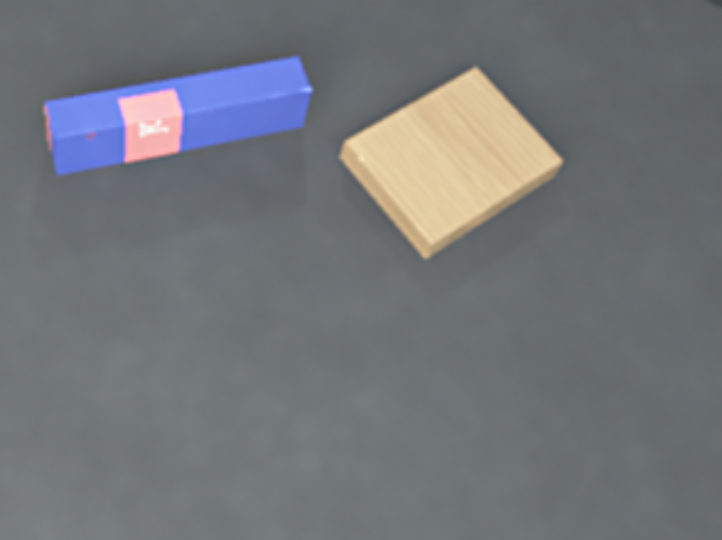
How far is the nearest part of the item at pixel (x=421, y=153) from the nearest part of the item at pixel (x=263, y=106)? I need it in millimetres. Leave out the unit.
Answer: 29
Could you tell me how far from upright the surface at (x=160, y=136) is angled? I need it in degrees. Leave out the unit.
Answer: 0
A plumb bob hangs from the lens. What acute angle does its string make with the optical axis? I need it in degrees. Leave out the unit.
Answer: 29
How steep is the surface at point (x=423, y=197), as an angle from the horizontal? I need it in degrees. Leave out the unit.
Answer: 0
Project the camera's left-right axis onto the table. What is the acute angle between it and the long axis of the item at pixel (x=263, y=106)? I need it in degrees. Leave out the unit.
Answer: 20
